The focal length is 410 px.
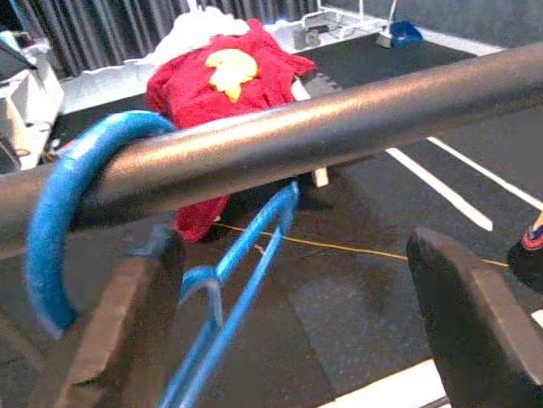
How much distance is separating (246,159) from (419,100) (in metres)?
0.055

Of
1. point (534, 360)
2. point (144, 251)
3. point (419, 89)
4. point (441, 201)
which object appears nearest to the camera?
point (534, 360)

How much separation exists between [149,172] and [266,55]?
53.62 inches

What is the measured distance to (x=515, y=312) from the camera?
0.070m

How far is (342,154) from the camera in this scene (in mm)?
120

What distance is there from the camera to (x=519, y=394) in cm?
6.4

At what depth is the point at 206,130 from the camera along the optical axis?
109 mm

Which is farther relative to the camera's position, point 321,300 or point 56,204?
point 321,300

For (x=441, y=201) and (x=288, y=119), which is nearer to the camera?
(x=288, y=119)

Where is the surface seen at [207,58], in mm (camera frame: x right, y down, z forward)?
(-223, -506, 1404)

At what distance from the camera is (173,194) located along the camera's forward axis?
0.105 meters

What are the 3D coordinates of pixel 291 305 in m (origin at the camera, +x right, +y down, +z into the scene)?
(0.055, 0.283, 1.154)

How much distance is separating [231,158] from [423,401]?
3.211 feet

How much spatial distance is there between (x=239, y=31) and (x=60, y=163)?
5.358 ft

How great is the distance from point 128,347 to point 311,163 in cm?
7.2

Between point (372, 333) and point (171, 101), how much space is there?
3.072 feet

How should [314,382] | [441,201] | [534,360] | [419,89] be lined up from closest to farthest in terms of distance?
[534,360]
[419,89]
[314,382]
[441,201]

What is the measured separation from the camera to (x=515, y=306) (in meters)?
0.071

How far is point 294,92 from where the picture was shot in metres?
1.193

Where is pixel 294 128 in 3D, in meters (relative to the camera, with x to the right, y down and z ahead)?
(0.006, -0.021, 0.113)

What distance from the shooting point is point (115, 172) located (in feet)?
0.323

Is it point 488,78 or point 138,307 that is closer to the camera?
point 138,307

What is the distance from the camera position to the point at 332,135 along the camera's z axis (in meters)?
0.115
